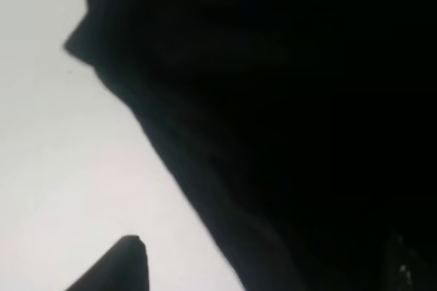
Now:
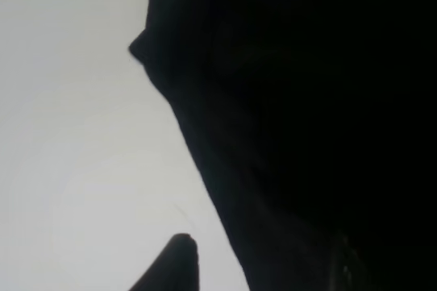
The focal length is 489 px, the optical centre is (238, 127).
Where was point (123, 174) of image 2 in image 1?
[55, 198]
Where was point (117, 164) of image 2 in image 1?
[48, 188]
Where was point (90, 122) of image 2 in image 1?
[17, 145]
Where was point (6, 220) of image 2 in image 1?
out of view
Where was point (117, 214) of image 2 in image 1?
[51, 240]
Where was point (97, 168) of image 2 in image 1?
[27, 193]
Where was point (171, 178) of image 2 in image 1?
[105, 200]
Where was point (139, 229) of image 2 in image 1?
[75, 254]
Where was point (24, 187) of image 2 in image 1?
out of view
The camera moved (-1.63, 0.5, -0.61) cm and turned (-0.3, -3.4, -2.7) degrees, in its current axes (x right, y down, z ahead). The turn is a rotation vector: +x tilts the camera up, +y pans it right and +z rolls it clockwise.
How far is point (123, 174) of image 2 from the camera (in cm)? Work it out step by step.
Match in image 1: (55, 198)
Lens distortion: small
Corrected for the turn = (55, 198) rotated by (0.3, 3.4, 2.7) degrees = (85, 186)
Parallax in x = 85 - 123 = -38 px
Pixels from centre = 85 - 238 = -153 px
Depth = (focal length * move right - pixels from centre * move ahead) / parallax = (489 * (-1.63) - (-153) * (-0.61)) / (-38) = (-797.07 - 93.33) / (-38) = -890.4 / (-38) = 23.4 cm
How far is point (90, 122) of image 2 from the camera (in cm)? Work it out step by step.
Match in image 1: (17, 145)
Lens distortion: small
Corrected for the turn = (17, 145) rotated by (0.3, 3.4, 2.7) degrees = (51, 133)
Parallax in x = 51 - 90 = -39 px
Pixels from centre = 51 - 238 = -187 px
Depth = (focal length * move right - pixels from centre * move ahead) / parallax = (489 * (-1.63) - (-187) * (-0.61)) / (-39) = (-797.07 - 114.07) / (-39) = -911.14 / (-39) = 23.4 cm
